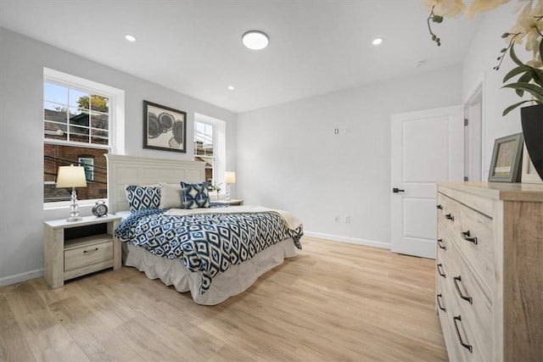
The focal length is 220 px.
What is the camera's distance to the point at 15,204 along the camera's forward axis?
2295 millimetres

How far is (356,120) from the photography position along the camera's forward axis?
3.63 metres

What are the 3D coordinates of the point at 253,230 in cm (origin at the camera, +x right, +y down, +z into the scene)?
(-19, 51, 225)

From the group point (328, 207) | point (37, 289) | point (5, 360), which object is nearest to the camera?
point (5, 360)

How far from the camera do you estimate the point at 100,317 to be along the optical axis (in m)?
1.72

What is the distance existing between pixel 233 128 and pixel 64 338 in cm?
424

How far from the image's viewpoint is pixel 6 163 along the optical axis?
2.23 metres

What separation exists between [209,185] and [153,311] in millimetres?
2932

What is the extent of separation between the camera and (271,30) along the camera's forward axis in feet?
7.35

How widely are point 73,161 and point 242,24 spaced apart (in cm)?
273

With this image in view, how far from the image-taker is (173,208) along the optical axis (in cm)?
301

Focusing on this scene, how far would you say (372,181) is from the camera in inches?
138

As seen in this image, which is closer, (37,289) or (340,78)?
(37,289)

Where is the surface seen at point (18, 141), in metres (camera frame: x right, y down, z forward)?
(-2.68, -0.42, 2.30)

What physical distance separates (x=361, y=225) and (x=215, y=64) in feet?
10.8

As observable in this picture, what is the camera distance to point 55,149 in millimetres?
2699

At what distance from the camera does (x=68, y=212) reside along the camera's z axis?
2.65 metres

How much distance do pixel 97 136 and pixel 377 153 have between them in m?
4.16

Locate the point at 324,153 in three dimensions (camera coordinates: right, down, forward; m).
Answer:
(0.96, -0.49, 3.94)

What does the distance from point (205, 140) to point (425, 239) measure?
4228 millimetres

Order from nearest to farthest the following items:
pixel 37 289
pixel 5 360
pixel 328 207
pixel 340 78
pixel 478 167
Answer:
pixel 5 360 → pixel 37 289 → pixel 478 167 → pixel 340 78 → pixel 328 207

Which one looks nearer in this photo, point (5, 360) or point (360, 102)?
point (5, 360)

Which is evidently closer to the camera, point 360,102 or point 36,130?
point 36,130
